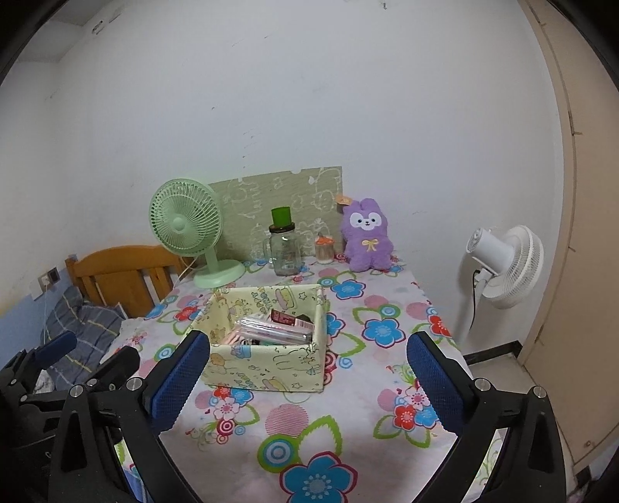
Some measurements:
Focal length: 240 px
range to the spot at pixel column 479, row 311 - 0.861m
range to the spot at pixel column 186, row 311 - 0.543m
range to the spot at pixel column 337, row 287 - 0.579m
range to the spot at pixel column 480, row 281 - 0.627m
